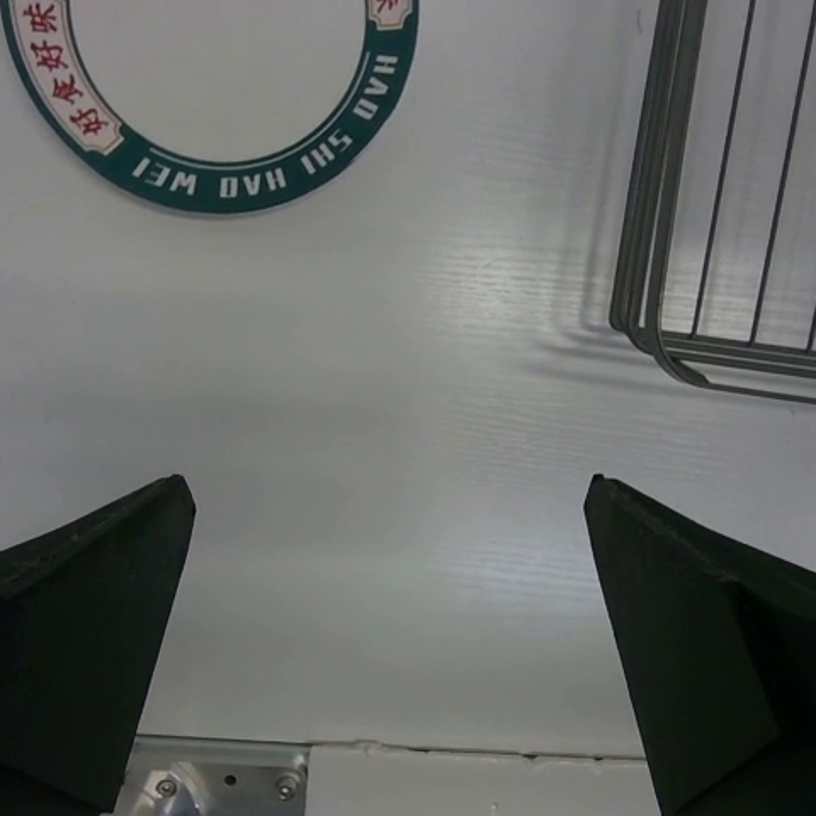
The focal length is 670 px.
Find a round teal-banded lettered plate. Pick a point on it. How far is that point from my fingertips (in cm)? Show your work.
Where the fingertips would meet: at (385, 491), depth ≈ 14.9 cm
Round teal-banded lettered plate: at (208, 106), depth ≈ 30.6 cm
Forward = object depth − fingertip depth = 30.6 − 14.9 = 15.7 cm
Right of the fingertips ≈ -8.9 cm
Down from the fingertips ≈ -15.8 cm
Distance = √(forward² + right² + down²) = √(15.7² + (-8.9)² + (-15.8)²) = 24.0 cm
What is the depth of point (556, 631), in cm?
35.8
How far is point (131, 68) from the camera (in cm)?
30.1
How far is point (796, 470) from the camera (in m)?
0.355
